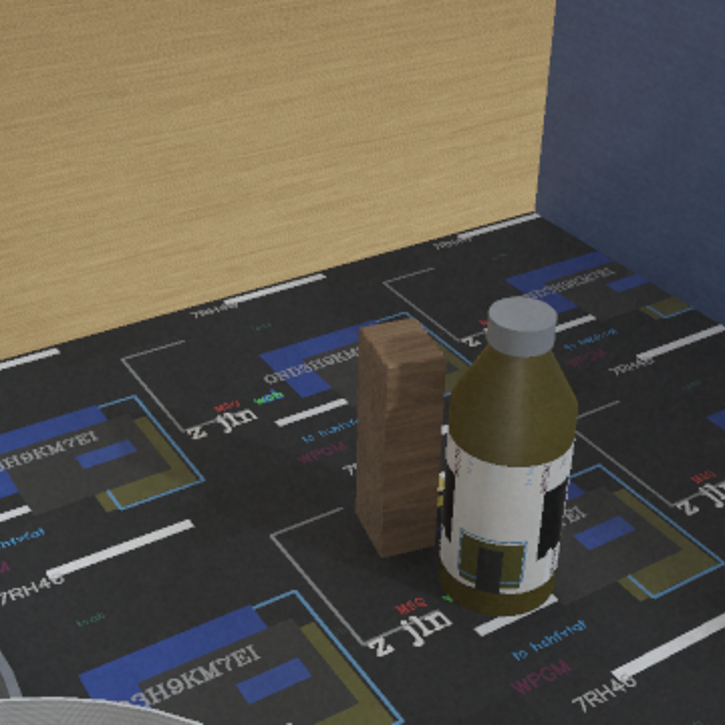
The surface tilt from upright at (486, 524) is 0°.
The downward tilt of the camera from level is 33°.
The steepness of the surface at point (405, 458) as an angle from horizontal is 90°.
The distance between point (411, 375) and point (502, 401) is 53 millimeters.
